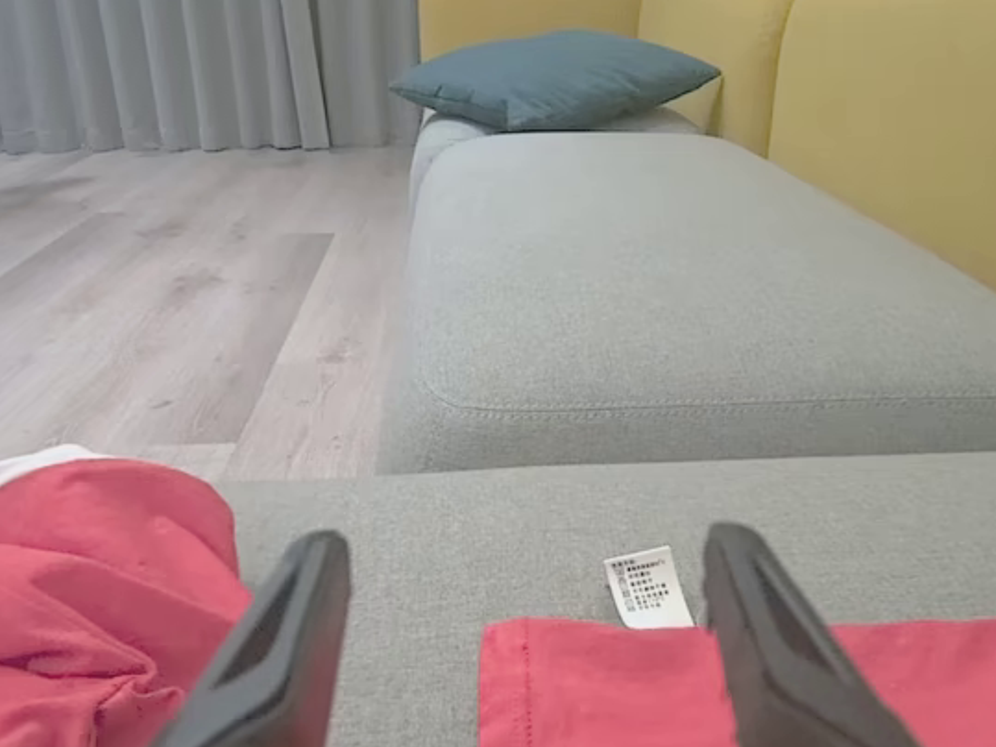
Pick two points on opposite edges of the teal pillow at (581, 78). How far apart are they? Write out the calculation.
Real size ≈ 64.9 cm
Edges: (392, 88), (717, 72)
Size in the image = sqrt((717 - 392)^2 + (88 - 72)^2) = 325 px
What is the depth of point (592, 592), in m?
0.36
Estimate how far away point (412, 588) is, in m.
0.37
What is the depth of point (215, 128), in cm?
355.2
